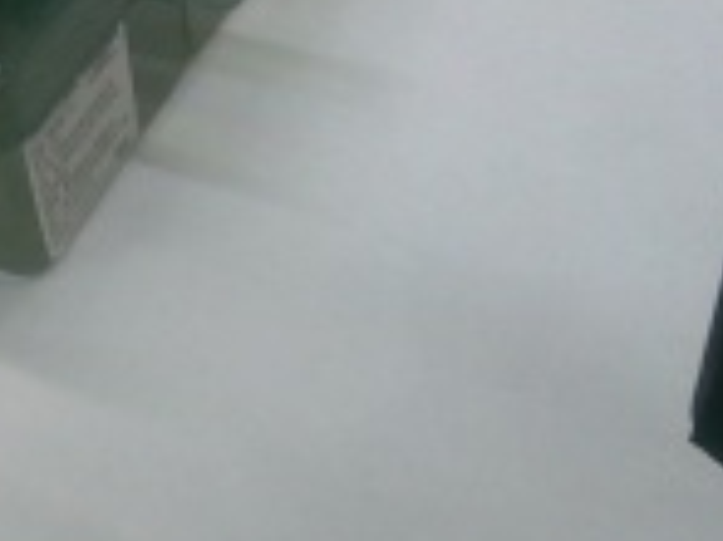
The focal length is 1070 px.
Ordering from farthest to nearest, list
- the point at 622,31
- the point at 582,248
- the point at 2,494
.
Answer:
the point at 622,31, the point at 582,248, the point at 2,494

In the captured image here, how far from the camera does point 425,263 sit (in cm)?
18.8

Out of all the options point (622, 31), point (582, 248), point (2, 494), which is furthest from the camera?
point (622, 31)

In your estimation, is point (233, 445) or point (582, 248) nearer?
point (233, 445)

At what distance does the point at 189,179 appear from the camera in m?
0.20

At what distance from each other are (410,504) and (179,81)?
0.10m

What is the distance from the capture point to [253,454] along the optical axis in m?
0.16

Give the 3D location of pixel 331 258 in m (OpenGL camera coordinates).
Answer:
(-0.006, 0.002, -0.188)

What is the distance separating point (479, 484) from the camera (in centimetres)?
16.0

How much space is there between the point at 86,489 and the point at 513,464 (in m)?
0.06

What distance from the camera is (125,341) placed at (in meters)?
0.17

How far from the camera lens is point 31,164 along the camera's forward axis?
16.7 centimetres

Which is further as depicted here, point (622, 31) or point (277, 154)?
point (622, 31)

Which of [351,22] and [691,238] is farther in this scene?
[351,22]

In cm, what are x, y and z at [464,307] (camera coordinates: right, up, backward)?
(1.5, -0.6, -18.2)

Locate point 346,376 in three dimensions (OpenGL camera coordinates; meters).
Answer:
(-0.003, -0.016, -0.171)

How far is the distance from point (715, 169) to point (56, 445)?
0.402 feet

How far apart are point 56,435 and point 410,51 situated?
4.39 inches

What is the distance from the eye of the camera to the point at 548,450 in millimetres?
164

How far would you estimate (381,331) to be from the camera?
178 mm

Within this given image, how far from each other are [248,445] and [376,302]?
0.113 ft

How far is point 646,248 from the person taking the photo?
19.1 cm

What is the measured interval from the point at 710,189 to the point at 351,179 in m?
0.06
